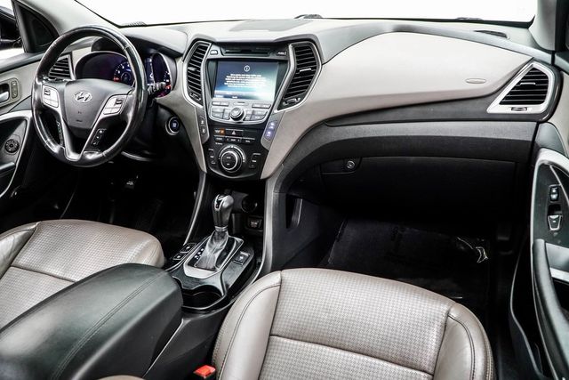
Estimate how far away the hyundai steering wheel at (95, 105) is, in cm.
114.9
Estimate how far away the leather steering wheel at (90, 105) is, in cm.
114.9
